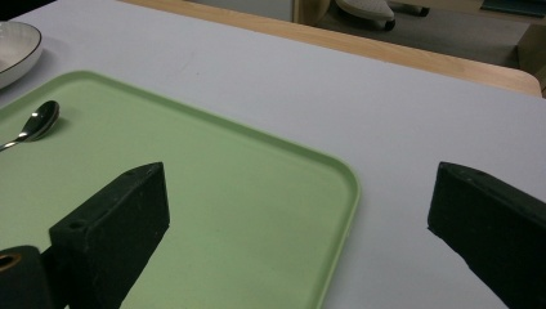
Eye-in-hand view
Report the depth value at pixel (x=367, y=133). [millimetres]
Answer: 284 millimetres, roughly.
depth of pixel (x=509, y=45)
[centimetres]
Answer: About 145.2 centimetres from the camera.
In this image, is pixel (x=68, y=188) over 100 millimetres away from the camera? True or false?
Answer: True
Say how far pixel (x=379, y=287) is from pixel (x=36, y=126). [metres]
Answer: My estimate is 0.349 metres.
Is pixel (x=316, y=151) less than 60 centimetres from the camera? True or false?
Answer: True
